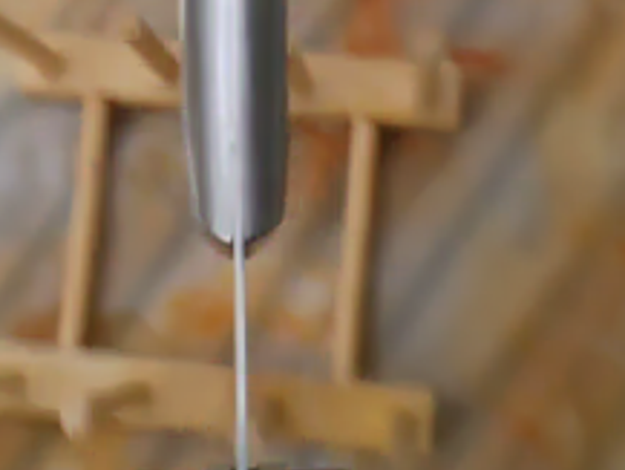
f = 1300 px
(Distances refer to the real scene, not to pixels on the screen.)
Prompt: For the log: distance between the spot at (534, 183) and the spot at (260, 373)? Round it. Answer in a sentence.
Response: The estimated distance from the spot at (260, 373) to the spot at (534, 183) is 11 cm.

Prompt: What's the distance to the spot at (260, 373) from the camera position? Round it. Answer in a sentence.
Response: The spot at (260, 373) has a depth from the camera of 45 cm.

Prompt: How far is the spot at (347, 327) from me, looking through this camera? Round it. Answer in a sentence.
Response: Relative to the camera, the spot at (347, 327) sits at a depth of 45 cm.

